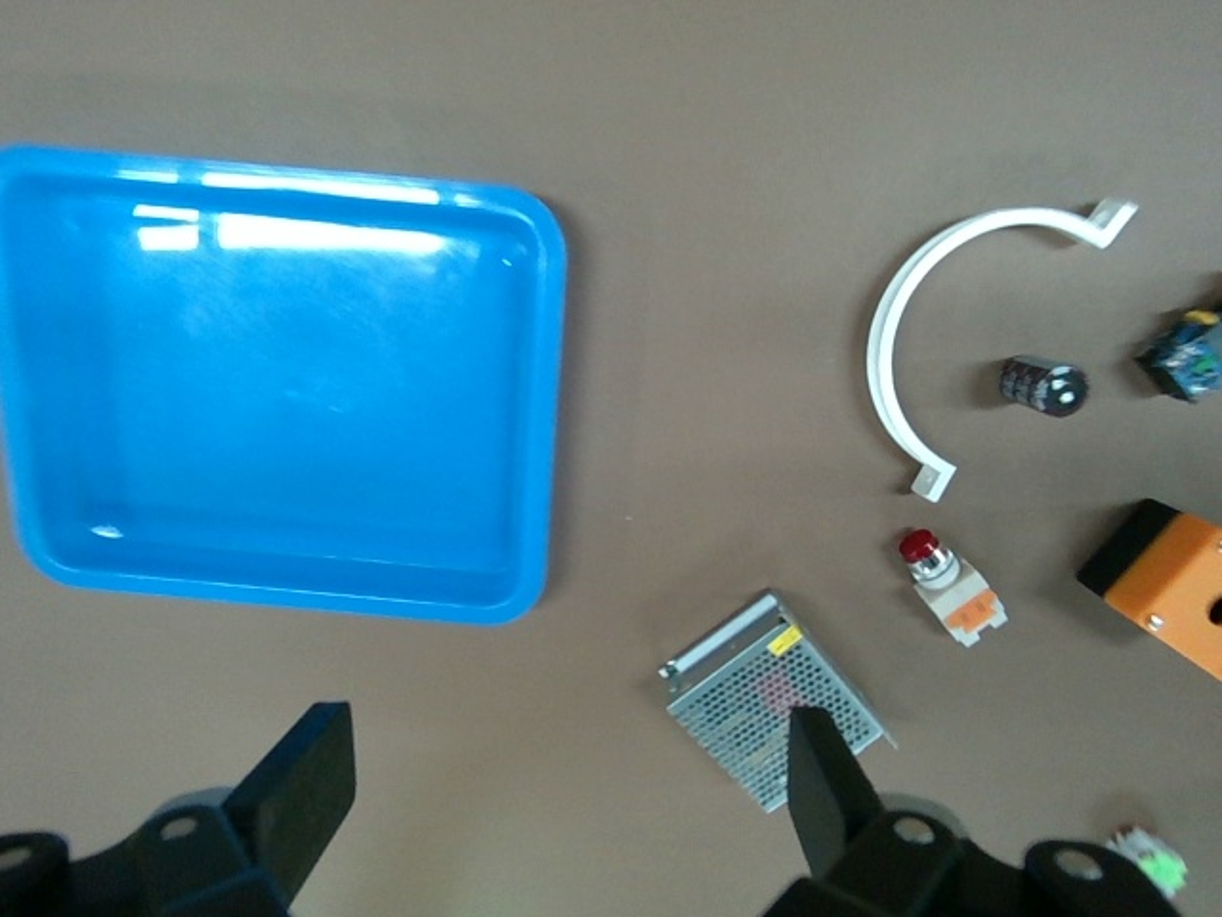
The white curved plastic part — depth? 41.3 centimeters
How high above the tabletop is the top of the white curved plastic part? 2.6 centimeters
